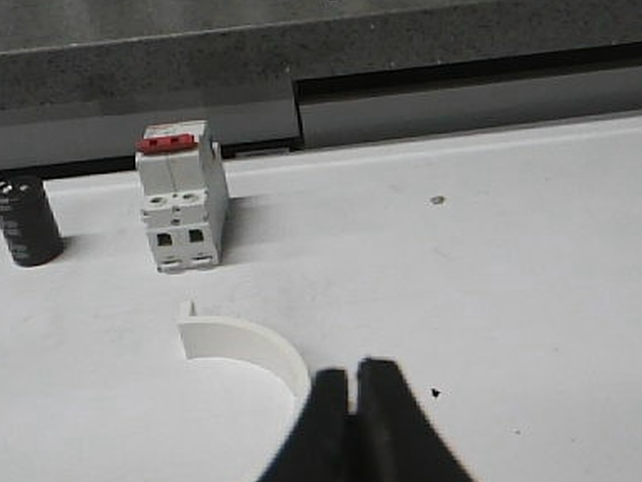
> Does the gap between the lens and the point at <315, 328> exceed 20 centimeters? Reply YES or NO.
YES
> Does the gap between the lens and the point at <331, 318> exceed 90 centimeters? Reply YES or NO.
NO
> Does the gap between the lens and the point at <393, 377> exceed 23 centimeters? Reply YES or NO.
NO
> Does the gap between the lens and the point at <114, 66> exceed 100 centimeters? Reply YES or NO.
NO
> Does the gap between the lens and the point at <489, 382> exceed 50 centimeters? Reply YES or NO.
NO
